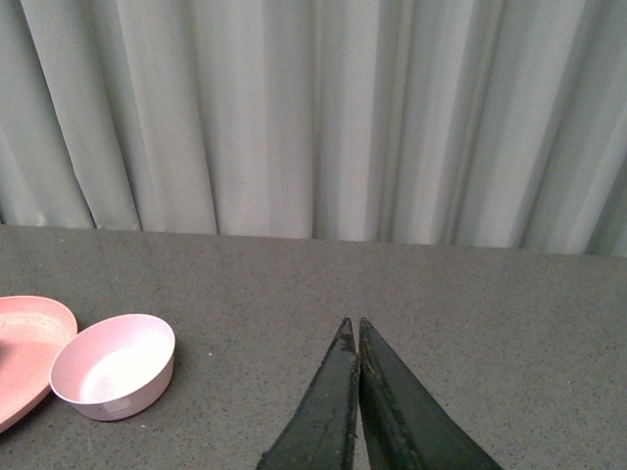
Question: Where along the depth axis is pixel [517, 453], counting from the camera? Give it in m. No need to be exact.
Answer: Approximately 0.37 metres.

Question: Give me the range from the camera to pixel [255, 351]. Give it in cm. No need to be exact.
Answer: Approximately 48 centimetres.

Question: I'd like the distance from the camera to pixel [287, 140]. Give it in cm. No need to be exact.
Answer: Approximately 62 centimetres.

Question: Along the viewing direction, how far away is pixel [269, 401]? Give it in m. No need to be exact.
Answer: Approximately 0.42 metres.

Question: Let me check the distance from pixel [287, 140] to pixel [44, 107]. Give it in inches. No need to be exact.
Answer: Approximately 15 inches.

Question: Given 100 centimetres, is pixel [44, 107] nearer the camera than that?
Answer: Yes.

